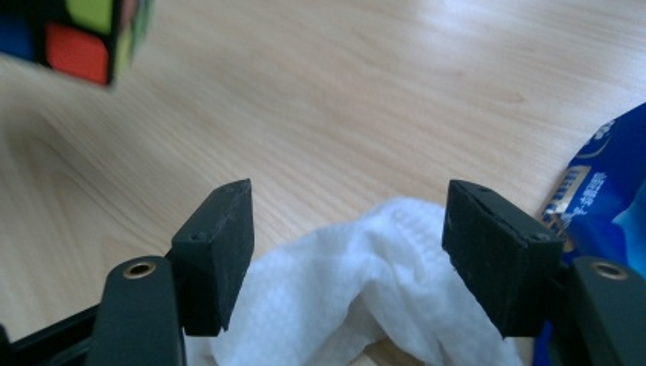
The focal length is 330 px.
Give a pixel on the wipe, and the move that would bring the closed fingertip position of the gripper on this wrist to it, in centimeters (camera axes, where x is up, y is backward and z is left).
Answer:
(358,281), offset (-3.1, -1.3, -0.5)

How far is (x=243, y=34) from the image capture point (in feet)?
0.89

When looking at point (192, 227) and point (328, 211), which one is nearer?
point (192, 227)

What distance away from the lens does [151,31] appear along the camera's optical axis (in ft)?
0.92

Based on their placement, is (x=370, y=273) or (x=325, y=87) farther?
(x=325, y=87)

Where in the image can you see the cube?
[78,34]

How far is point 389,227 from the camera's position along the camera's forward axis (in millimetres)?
140

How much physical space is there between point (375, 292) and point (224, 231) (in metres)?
0.07

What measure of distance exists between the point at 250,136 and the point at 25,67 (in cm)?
20.0

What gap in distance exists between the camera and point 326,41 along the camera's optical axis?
0.26 meters

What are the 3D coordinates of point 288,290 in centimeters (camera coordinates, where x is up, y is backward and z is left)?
(-4.2, -12.8, 1.3)

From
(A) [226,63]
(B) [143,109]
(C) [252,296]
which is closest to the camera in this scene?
(C) [252,296]

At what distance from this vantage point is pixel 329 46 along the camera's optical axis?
9.98 inches

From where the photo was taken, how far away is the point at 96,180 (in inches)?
6.84

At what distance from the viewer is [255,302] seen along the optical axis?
0.12 meters

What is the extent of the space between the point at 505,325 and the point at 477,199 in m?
0.03

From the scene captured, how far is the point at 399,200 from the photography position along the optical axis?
0.15m

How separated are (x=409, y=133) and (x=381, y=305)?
4.06 inches

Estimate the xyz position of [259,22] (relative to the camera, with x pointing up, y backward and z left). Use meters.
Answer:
(0.138, -0.284, 0.053)
